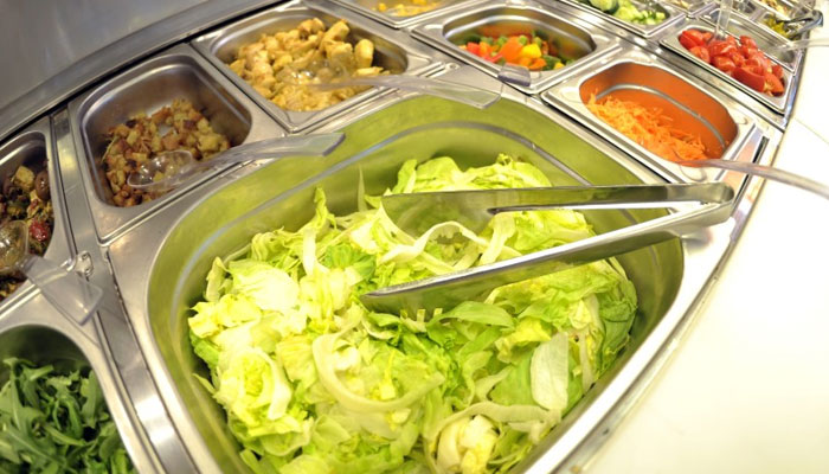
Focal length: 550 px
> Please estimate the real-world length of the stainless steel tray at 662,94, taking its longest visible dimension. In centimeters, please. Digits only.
17.5
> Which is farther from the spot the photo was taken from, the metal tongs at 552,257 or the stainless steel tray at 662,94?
stainless steel tray
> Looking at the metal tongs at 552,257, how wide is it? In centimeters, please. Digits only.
4.6
